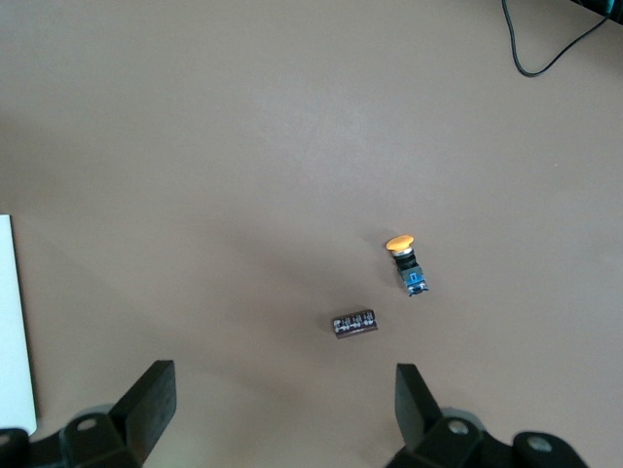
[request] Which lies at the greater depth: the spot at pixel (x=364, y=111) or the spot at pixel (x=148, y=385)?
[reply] spot at pixel (x=364, y=111)
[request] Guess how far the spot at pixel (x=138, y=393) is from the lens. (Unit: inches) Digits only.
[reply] 4.9
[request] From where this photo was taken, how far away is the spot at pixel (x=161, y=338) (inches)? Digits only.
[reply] 23.1
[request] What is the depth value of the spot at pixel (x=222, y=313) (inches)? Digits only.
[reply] 22.7
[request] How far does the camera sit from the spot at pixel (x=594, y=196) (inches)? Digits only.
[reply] 20.8
